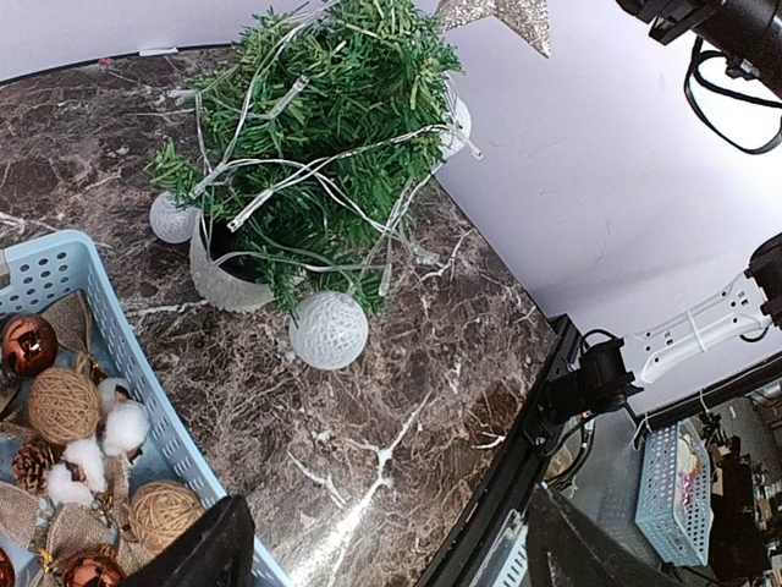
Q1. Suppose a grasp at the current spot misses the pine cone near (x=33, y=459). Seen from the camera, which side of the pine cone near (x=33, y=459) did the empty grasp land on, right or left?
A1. right

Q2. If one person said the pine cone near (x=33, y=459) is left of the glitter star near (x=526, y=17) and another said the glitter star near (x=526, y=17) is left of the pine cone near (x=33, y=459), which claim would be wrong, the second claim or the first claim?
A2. the second claim

